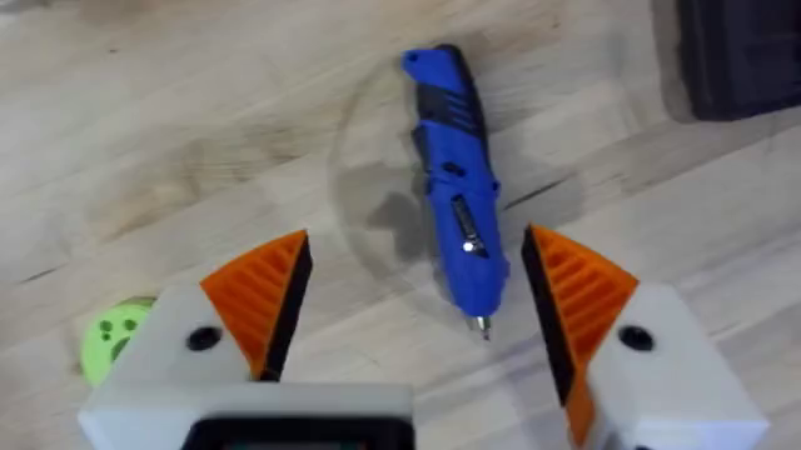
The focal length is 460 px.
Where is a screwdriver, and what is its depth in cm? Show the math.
Pixel: (453, 188)
Edges: (428, 199), (497, 184)
Apparent size = sqrt((497 - 428)**2 + (199 - 184)**2) = 71 px
True size ~ 5.1 cm
Distance from the camera = focal length * true size / apparent size = 460 * 5.1 / 71 = 33.0 cm
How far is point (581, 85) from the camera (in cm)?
35.8
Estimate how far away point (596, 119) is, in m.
0.361
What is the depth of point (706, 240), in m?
0.374
